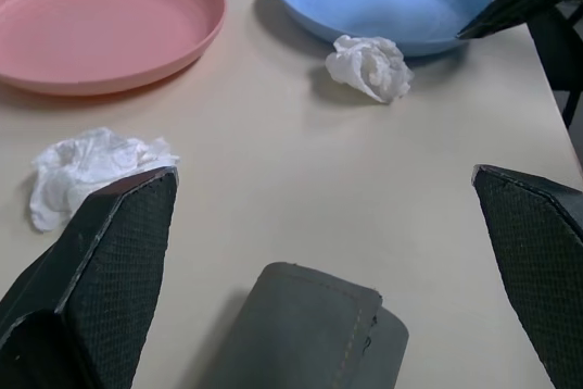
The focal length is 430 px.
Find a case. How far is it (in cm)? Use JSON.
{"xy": [313, 337], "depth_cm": 14.9}
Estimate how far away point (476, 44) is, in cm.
37.1
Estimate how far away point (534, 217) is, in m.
0.078
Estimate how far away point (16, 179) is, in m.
0.240
